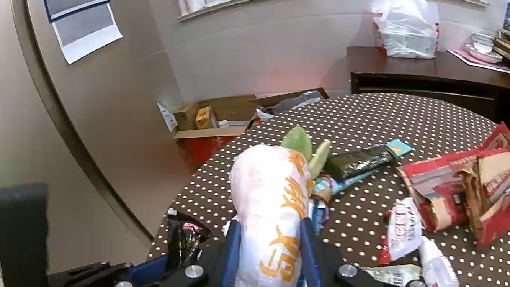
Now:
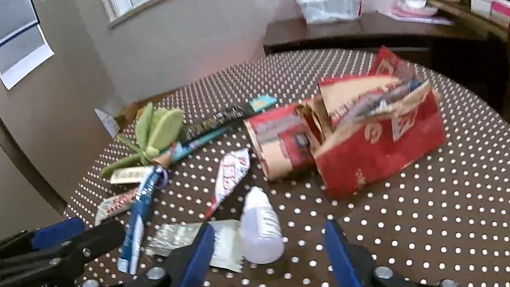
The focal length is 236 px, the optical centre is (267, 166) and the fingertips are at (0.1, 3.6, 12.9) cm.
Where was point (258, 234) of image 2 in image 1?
[448, 280]
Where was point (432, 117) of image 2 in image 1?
out of view
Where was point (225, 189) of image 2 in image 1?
[397, 235]
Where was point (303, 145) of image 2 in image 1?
[458, 203]
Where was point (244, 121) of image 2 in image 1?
[398, 168]
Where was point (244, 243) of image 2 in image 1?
out of view
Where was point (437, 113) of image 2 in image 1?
out of view
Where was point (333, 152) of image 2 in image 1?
[491, 219]
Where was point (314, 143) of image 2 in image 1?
[473, 207]
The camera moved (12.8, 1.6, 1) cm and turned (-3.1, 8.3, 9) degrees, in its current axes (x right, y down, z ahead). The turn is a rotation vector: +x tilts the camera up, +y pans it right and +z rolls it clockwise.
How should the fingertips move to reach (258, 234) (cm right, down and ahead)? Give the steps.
In image 1: (448, 280)
Lens distortion: too large to triangulate
Depth ≈ 13.2 cm
Right of the camera = (x − centre x) × depth / focal length = (258 − 267) × 13.2 / 236 = -0.5 cm
Down from the camera = (y − centre y) × depth / focal length = (234 − 166) × 13.2 / 236 = 3.8 cm
From the fingertips = (right, down, depth) − fingertips = (-0.5, 3.8, 13.2) − (0.1, 3.6, 12.9) = (-0.6, 0.2, 0.3) cm
Would closing now pinch that exact spot? yes
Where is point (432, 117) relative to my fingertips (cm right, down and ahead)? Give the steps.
In image 1: out of view, so can't triangulate
Depth ≈ 15.4 cm
Right of the camera ≈ 13.4 cm
Down from the camera ≈ -4.0 cm
From the fingertips = (right, down, depth) − fingertips = (13.4, -4.0, 15.4) − (0.1, 3.6, 12.9) = (13.3, -7.6, 2.5) cm
Would closing now pinch that exact spot? no
